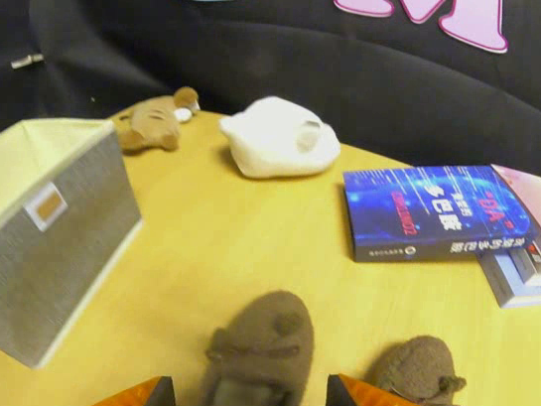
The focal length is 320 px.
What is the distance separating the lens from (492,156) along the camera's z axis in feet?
1.981

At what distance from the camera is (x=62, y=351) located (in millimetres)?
267

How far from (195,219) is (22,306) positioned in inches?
10.67

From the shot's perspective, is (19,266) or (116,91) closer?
(19,266)

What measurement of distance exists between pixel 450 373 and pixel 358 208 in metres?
0.270

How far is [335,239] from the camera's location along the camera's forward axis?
0.432 meters

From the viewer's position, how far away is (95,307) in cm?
32.0

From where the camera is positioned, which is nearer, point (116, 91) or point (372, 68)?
point (372, 68)

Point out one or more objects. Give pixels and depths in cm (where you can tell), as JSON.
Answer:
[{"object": "round wooden desk", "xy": [205, 248], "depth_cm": 40.9}, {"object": "fuzzy brown shoe", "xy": [250, 397]}, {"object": "open grey woven-fabric storage box", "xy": [27, 238], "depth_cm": 22.6}]

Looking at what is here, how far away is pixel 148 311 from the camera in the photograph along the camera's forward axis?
324 millimetres

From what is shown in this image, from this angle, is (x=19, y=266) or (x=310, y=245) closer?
(x=19, y=266)

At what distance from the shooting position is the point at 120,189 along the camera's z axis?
1.188 ft

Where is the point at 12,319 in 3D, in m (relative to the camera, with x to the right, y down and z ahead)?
(-0.239, 0.112, 0.212)

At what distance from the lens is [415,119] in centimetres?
63.8

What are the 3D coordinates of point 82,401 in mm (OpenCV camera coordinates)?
(-188, 218, 224)

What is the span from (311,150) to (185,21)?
539mm

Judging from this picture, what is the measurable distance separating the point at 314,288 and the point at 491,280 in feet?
0.864

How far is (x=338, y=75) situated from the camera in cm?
64.4
